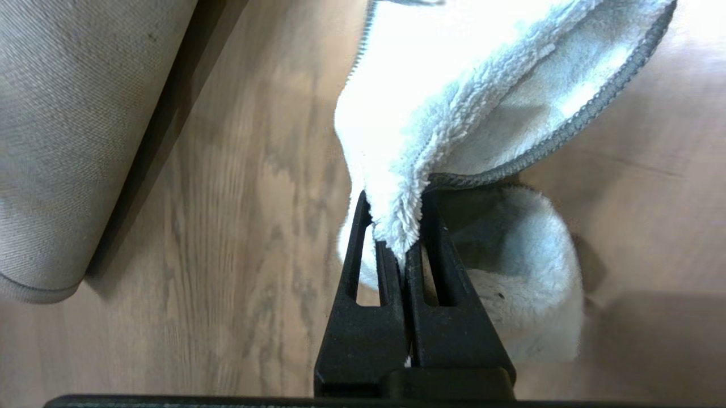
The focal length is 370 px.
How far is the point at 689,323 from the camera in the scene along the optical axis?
0.186 meters

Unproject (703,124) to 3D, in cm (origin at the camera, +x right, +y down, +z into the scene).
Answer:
(15.3, -3.7, 16.2)

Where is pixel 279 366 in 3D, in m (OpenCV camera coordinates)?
(-0.086, 0.162, 0.367)

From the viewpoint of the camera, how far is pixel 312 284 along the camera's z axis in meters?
0.314

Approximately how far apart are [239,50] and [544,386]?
1.022 feet

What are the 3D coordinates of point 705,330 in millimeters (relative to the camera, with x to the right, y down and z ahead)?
(173, 63, 183)

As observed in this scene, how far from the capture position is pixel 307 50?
248 millimetres

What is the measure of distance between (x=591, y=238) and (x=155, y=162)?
0.387 meters

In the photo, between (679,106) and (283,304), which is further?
(283,304)

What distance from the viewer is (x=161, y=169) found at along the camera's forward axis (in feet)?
1.215

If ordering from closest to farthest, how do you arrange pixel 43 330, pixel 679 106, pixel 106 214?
pixel 679 106 → pixel 106 214 → pixel 43 330

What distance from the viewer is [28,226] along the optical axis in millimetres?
338

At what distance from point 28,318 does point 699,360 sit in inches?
36.58

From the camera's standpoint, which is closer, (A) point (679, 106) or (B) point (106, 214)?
(A) point (679, 106)

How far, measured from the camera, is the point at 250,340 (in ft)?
1.247

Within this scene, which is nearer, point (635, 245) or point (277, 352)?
point (635, 245)

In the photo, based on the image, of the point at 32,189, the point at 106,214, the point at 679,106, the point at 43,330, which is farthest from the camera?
the point at 43,330

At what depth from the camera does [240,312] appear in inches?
14.74

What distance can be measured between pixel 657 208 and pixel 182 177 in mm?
372

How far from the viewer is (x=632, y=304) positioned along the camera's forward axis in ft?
0.643

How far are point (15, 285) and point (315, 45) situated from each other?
435mm

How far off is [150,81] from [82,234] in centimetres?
21.0

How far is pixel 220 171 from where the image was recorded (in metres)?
0.330
